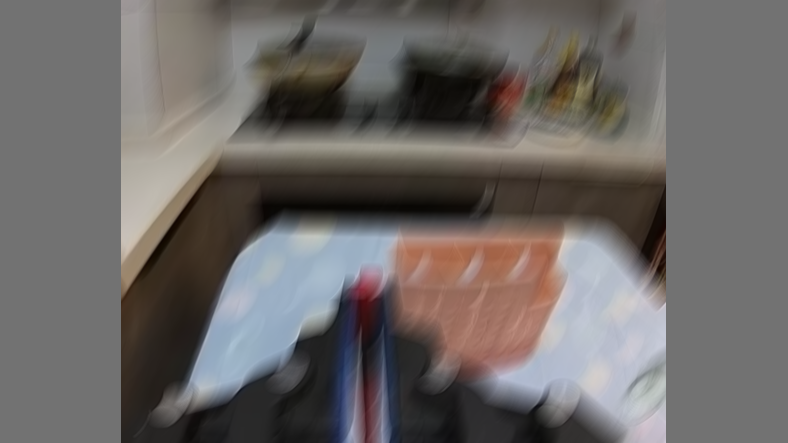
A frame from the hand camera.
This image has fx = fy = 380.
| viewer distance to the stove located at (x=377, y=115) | 105.0 cm |
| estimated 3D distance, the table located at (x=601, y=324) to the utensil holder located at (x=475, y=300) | 26.7 cm |
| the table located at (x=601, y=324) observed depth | 48.0 cm |
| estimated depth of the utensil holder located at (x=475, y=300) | 35.2 cm |
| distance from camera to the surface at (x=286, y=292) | 50.1 cm |
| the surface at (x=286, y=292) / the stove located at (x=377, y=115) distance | 68.4 cm |
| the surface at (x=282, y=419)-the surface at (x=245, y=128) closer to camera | The surface at (x=282, y=419) |
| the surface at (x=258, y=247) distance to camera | 57.9 cm |
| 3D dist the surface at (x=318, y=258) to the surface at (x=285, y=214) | 39.7 cm |
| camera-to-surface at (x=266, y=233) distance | 61.1 cm |
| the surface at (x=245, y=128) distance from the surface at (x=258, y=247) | 44.5 cm |
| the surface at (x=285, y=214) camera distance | 92.5 cm |
